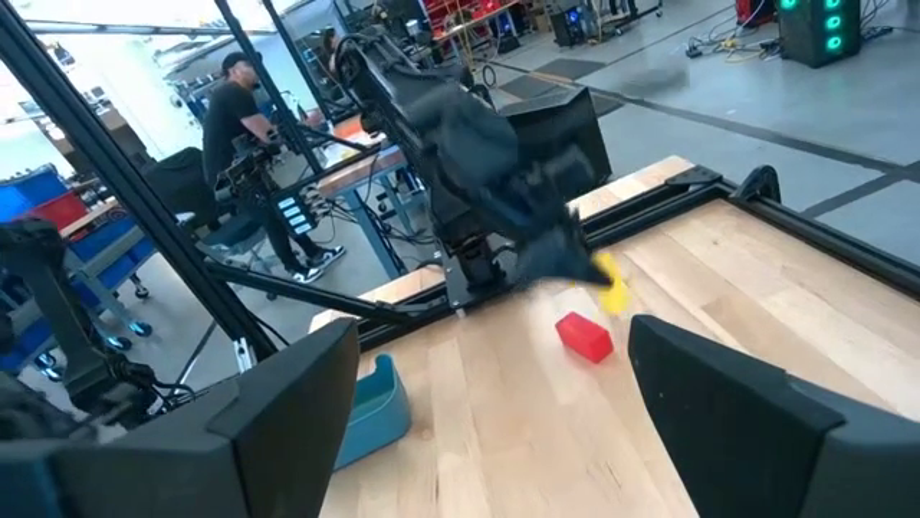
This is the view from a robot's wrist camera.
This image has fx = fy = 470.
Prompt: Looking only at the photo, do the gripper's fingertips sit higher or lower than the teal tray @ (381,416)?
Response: higher

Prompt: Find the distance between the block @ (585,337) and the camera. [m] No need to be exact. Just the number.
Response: 0.51

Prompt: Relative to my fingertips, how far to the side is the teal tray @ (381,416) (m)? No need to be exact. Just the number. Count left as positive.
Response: 0.09

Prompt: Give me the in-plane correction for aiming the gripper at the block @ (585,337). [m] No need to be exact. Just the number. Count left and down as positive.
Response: -0.13, 0.21

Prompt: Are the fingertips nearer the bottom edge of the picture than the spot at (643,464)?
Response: no

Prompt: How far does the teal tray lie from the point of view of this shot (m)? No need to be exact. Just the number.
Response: 0.51

